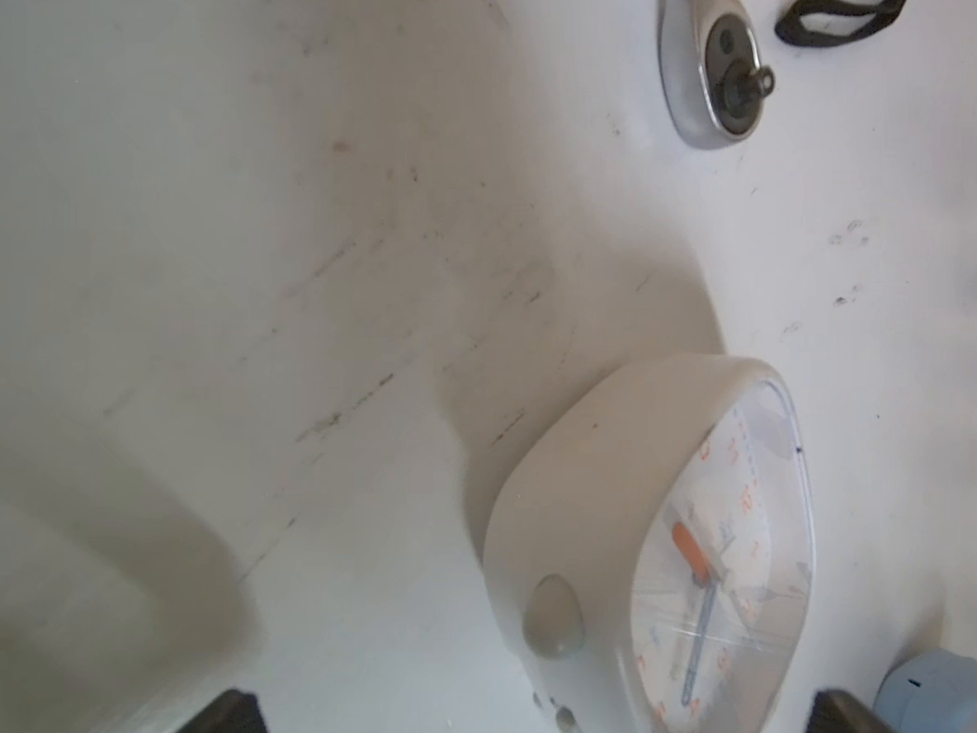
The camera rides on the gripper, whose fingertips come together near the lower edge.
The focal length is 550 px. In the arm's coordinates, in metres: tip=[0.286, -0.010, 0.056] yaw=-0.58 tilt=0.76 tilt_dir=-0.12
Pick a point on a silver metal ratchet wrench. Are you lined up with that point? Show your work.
Silver metal ratchet wrench: at (689, 84)
Spot straight below the gripper: (415, 617)
Offset right in the image ≈ 0.077 m
Offset up in the image ≈ 0.121 m
Image right, in the arm's axes = (cos(yaw), sin(yaw)) = (cos(-0.58), sin(-0.58)) = (0.836, -0.548)
Image up, in the arm's axes = (-sin(yaw), cos(yaw)) = (0.548, 0.836)
Move = offset right × image right + offset up × image up = 0.077 × (0.836, -0.548) + 0.121 × (0.548, 0.836) = (0.131, 0.059) m
Goal = tip + move = (0.286, -0.010) + (0.131, 0.059) = (0.417, 0.049) m
Length of the move = √(0.131² + 0.059²) = 0.144 m
Lined up (within 0.02 m)? 0.144 ≥ 0.02, so no
